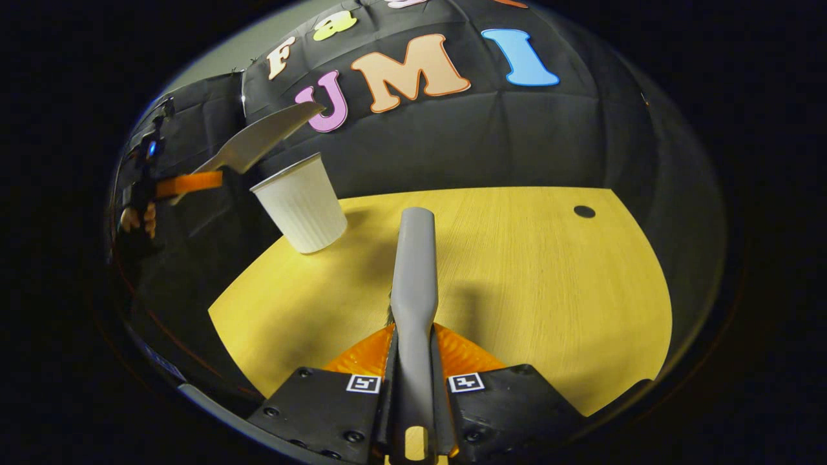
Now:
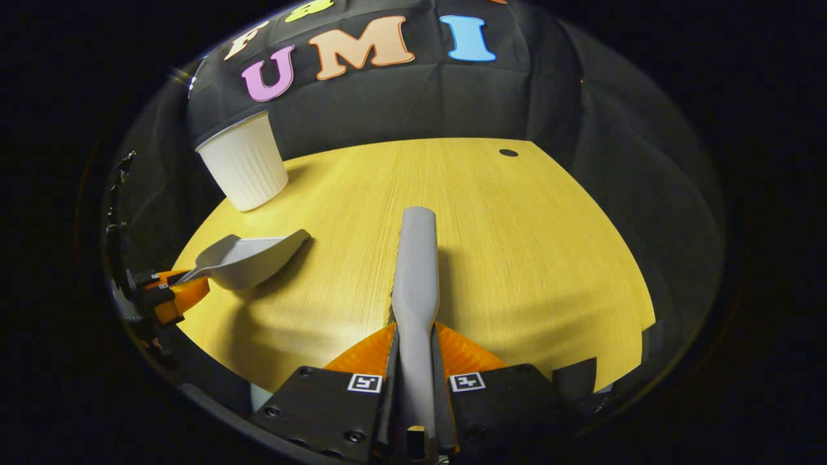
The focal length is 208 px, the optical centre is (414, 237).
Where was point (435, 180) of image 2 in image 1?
[492, 255]
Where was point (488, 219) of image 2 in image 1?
[536, 323]
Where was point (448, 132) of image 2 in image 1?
[521, 175]
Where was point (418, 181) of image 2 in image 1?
[473, 256]
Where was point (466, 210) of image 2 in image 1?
[516, 307]
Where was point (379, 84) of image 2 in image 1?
[439, 119]
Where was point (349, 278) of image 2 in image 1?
hidden
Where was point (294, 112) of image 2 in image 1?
[354, 147]
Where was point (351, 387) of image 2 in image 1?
on the gripper
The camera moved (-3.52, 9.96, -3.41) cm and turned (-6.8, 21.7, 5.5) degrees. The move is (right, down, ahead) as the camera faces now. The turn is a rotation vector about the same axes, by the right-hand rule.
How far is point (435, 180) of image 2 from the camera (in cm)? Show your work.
Same point in image 1: (492, 255)
Lens distortion: too large to triangulate
Estimated depth ~ 34.4 cm
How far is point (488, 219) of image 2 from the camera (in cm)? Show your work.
Same point in image 1: (536, 323)
Lens distortion: too large to triangulate
Estimated depth ~ 26.5 cm
